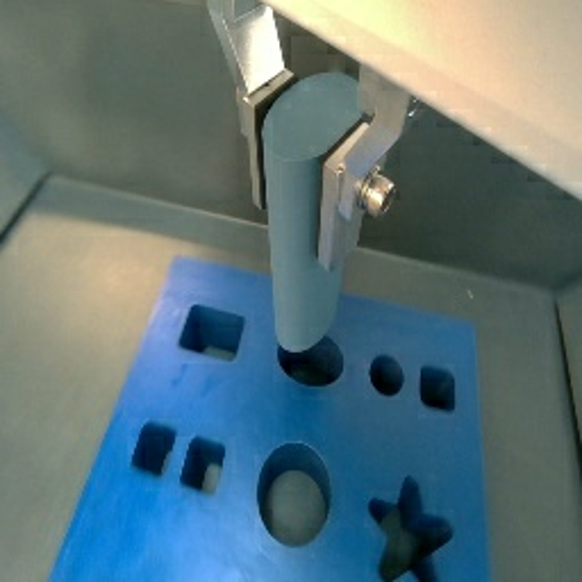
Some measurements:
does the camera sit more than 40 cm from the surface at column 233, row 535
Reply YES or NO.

NO

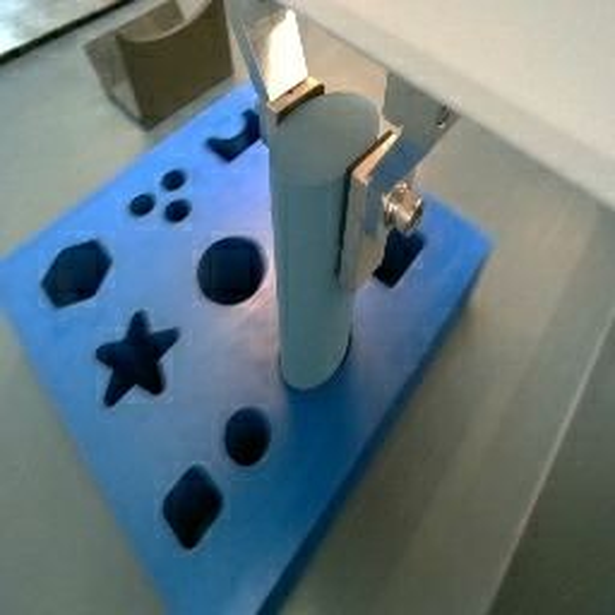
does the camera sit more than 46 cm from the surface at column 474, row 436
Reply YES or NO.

NO

